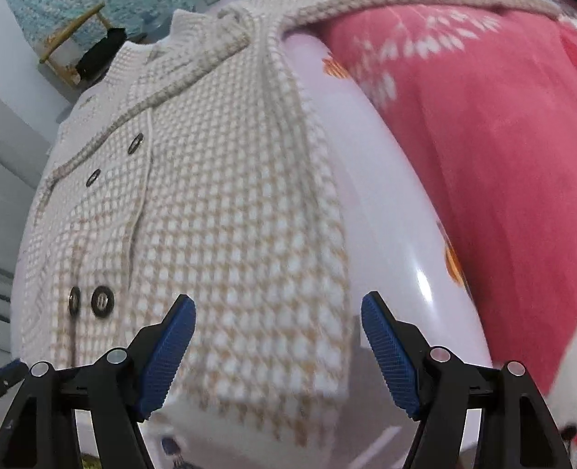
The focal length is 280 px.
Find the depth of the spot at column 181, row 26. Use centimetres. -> 37.1 cm.
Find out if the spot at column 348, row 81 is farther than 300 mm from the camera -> No.
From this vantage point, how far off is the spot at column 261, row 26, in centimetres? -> 25.3 cm.
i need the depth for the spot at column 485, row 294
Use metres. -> 0.116 m.
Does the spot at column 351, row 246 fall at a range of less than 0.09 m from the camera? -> No.
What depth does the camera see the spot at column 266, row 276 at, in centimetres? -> 14.2 cm.
